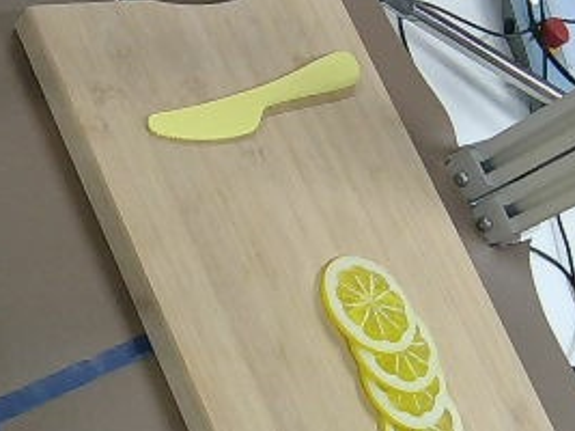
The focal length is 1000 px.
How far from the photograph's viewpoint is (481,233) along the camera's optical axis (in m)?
0.651

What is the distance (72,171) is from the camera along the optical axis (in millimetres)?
472

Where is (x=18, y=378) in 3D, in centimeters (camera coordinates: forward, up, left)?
(40.8, -6.8, 11.2)

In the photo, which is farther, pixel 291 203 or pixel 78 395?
pixel 291 203

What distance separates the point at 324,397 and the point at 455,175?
0.220m

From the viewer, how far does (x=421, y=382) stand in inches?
20.56

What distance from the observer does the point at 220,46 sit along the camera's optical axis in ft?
1.804

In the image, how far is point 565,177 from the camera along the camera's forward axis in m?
0.612

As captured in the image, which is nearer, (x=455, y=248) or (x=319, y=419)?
(x=319, y=419)

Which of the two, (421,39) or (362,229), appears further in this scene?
(421,39)

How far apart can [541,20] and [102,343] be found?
2.263 feet

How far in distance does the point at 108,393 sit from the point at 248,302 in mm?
87

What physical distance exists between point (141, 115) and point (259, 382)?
0.470 feet

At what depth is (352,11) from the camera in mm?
675

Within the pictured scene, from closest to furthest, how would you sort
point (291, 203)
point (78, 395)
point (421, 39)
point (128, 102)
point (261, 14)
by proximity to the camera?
point (78, 395), point (128, 102), point (291, 203), point (261, 14), point (421, 39)

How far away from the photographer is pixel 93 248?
0.460 m

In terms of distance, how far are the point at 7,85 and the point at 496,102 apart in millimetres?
589

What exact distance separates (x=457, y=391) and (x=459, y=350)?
1.04 inches

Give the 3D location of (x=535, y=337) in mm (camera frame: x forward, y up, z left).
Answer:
(650, -78, -158)

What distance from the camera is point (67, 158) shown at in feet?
1.551

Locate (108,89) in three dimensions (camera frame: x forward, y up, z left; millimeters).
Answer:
(485, 62, 88)

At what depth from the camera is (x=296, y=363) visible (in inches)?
19.26

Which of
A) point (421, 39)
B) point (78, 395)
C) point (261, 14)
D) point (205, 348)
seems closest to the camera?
point (78, 395)
